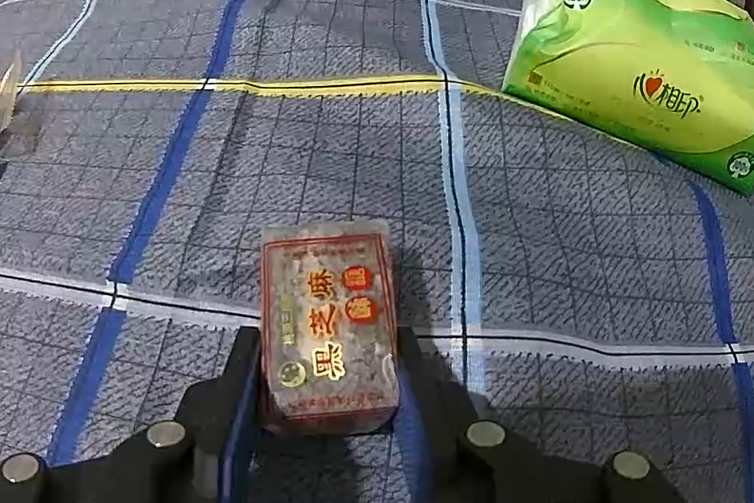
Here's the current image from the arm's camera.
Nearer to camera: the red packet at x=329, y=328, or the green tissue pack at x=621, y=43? The red packet is in front.
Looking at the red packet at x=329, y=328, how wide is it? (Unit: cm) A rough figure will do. About 3 centimeters, judging by the image.
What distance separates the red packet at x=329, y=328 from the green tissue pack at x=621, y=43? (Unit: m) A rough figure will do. Roughly 0.16 meters in a straight line.
